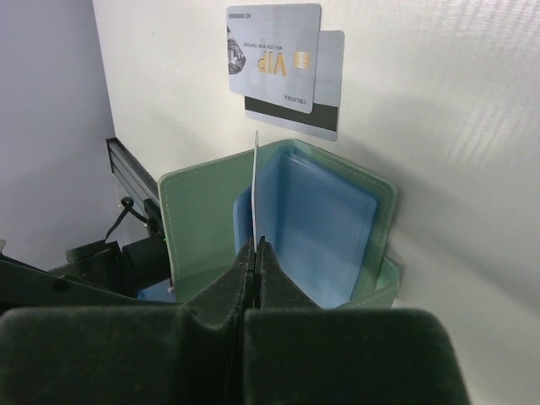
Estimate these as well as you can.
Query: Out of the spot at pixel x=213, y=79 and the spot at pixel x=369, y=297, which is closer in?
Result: The spot at pixel x=369, y=297.
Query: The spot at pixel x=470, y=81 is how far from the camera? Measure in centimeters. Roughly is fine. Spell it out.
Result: Twelve centimetres.
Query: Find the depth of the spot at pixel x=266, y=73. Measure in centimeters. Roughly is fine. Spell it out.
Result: Twenty centimetres.
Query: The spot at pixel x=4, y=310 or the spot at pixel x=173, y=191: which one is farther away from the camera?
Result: The spot at pixel x=173, y=191.
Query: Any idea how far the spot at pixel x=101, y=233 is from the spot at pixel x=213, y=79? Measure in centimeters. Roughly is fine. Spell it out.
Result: Fifty-eight centimetres.
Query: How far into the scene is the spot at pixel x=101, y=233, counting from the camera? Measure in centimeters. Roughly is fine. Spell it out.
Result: Seventy-one centimetres.
